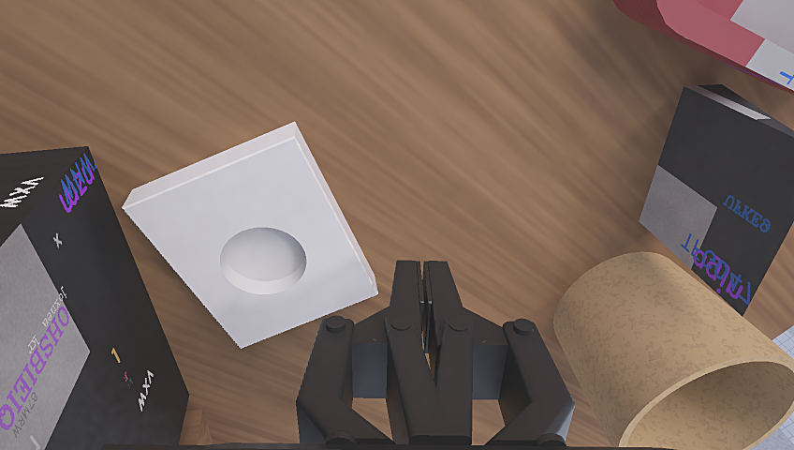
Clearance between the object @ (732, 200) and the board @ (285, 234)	0.10 meters
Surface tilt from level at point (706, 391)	86 degrees
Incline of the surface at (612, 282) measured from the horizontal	85 degrees
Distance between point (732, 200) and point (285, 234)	0.14 meters
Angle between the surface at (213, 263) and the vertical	90 degrees
